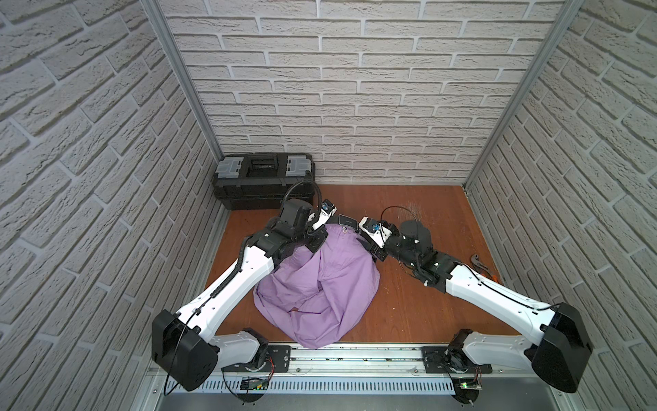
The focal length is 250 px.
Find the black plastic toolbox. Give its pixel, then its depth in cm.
(241, 182), 99.8 cm
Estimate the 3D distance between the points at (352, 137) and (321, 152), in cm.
16.3
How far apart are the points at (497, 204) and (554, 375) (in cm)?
75.7
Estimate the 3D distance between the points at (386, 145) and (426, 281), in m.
0.696
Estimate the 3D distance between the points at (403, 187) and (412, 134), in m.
0.269
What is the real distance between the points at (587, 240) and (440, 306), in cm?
44.7
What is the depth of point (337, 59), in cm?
82.9
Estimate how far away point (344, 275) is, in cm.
84.2
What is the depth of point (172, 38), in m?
0.778
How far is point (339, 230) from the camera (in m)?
0.818
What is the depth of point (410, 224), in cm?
60.1
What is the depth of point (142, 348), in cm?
71.3
